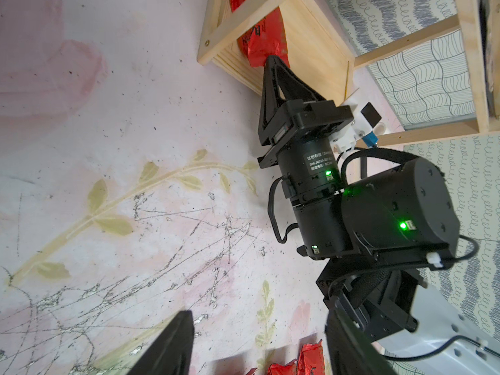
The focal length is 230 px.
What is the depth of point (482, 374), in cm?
17.7
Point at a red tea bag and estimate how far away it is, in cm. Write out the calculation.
Pixel: (261, 42)
Edges: (237, 43), (285, 36)
Size in the image = sqrt((285 - 237)^2 + (43 - 36)^2) = 49 px
True size: about 5.6 cm
Depth = focal length * true size / size in the image = 230 * 5.6 / 49 = 26.3 cm
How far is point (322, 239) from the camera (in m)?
0.20
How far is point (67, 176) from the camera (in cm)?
17.3
